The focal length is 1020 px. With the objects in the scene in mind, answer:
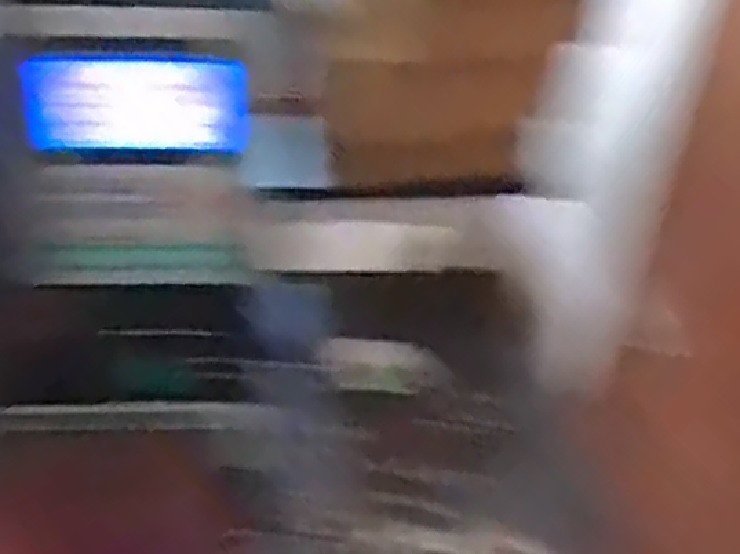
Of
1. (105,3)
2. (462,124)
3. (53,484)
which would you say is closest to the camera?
(105,3)

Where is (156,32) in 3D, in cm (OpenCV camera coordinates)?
(-9.8, -11.2, 46.8)

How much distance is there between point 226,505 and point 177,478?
0.130 ft

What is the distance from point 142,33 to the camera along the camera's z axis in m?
0.468

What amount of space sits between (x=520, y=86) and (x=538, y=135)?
0.076 meters

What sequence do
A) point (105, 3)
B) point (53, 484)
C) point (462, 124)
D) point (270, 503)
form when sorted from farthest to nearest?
1. point (462, 124)
2. point (270, 503)
3. point (53, 484)
4. point (105, 3)

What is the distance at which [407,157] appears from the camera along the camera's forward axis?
2.987 feet

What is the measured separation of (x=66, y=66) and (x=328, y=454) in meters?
0.326

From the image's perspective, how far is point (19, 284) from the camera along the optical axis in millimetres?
522

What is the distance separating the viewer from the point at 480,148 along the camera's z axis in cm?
94.6

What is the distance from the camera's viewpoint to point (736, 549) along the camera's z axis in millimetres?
994

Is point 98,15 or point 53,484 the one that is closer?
point 98,15

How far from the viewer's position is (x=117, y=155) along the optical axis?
49.8cm

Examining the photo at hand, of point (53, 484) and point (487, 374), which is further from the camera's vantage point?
point (487, 374)

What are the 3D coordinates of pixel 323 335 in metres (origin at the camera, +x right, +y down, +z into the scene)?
(-0.039, 0.049, 0.847)

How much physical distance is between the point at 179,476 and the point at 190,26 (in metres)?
0.247

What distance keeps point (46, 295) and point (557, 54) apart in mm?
542

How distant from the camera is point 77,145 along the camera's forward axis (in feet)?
1.641

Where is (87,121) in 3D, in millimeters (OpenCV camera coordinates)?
(-139, -76, 499)

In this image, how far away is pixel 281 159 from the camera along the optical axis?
2.744 ft

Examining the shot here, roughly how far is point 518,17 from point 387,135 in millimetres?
145

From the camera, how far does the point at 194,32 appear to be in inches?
18.48

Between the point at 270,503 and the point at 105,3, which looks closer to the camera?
the point at 105,3
